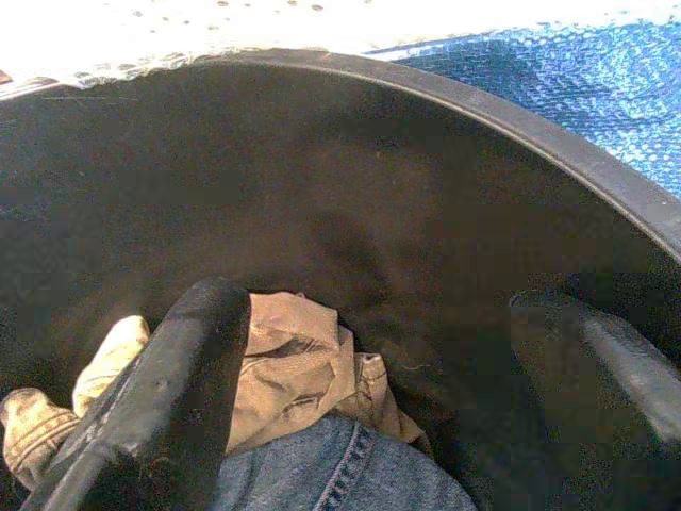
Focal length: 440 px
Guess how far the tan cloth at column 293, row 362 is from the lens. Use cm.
22.5

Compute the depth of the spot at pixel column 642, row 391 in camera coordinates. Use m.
0.062

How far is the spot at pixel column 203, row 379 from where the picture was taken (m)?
0.067

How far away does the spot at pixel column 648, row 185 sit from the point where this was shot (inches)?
3.4

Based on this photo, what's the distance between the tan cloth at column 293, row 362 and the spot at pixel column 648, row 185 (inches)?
7.0

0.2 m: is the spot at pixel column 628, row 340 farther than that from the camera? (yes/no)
No.

